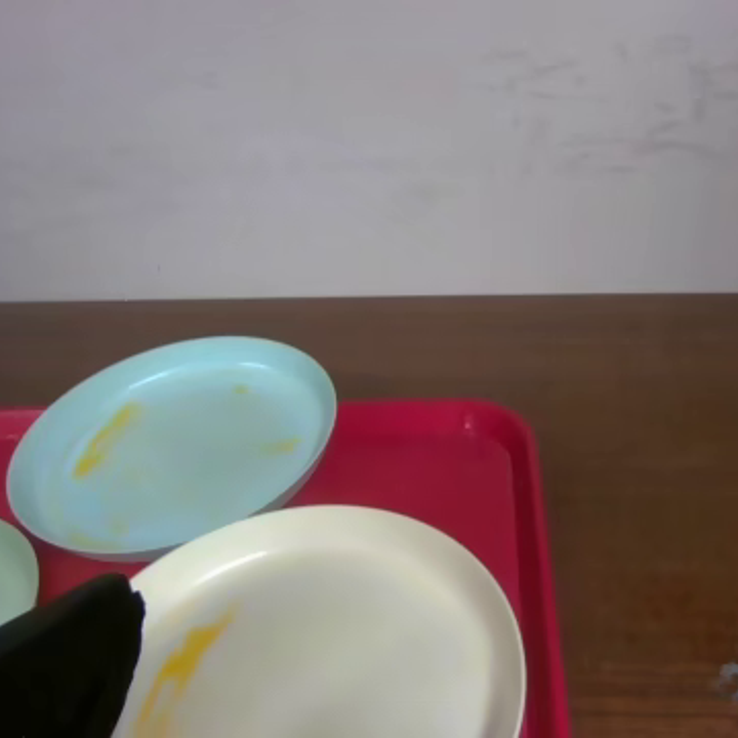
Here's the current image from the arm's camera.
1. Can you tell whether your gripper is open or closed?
Can't tell; only one dark finger is visible
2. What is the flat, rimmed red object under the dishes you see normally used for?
Carrying dishes and food
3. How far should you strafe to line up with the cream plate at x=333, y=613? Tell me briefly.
Something like 0.054 metres to the left.
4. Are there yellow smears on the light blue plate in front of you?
Yes, the light blue plate has yellow smears on it.
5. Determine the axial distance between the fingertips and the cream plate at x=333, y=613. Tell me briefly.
About 0.154 metres.
